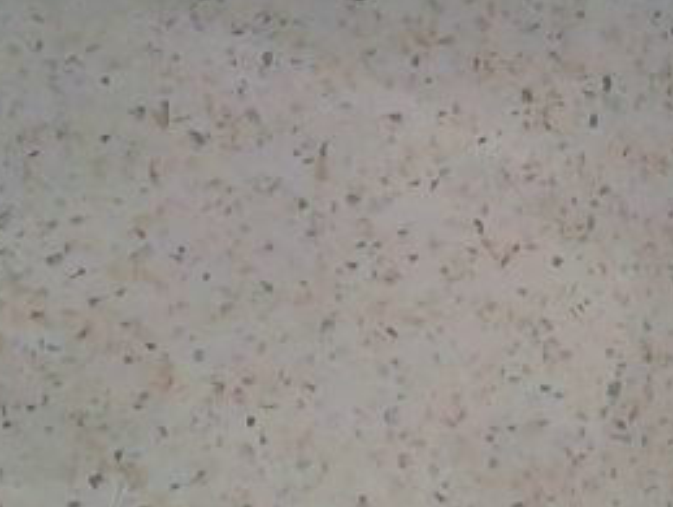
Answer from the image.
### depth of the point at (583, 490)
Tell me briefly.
The point at (583, 490) sits 27.5 centimetres from the camera.

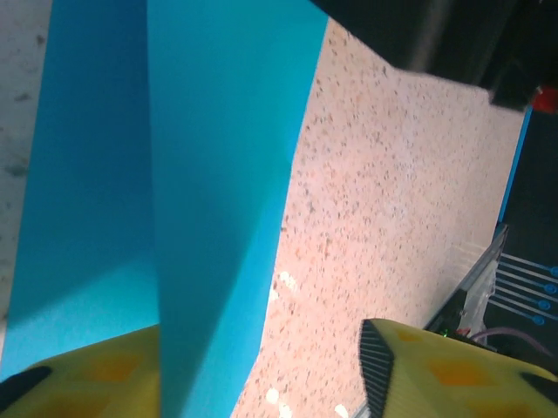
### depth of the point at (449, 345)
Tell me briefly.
The point at (449, 345) sits 7.2 centimetres from the camera.

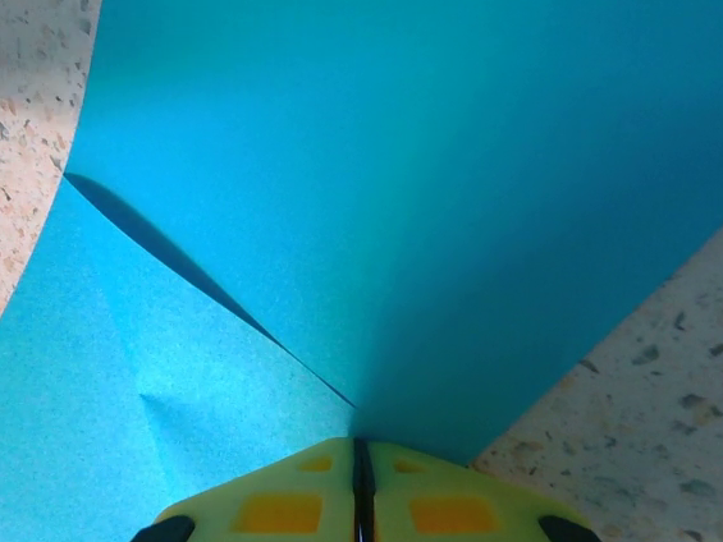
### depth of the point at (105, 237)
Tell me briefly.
The point at (105, 237) sits 10.4 centimetres from the camera.

